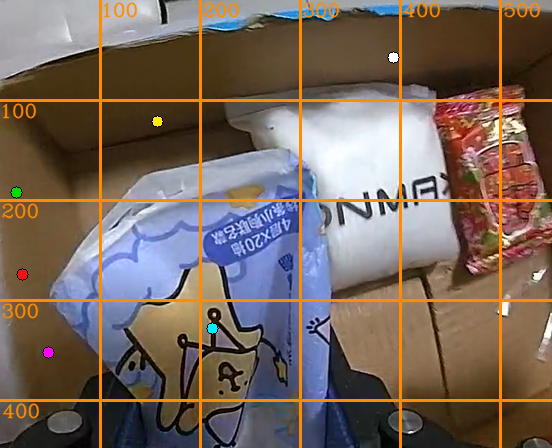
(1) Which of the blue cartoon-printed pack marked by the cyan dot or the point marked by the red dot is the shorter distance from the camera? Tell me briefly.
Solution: The blue cartoon-printed pack marked by the cyan dot, by the look of it.
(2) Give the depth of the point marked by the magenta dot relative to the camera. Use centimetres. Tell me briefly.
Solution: 15.6 centimeters.
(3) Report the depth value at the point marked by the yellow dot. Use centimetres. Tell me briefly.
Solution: Around 23.0 centimeters.
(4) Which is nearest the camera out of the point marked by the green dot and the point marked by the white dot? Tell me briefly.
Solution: It looks like the point marked by the green dot is nearer.
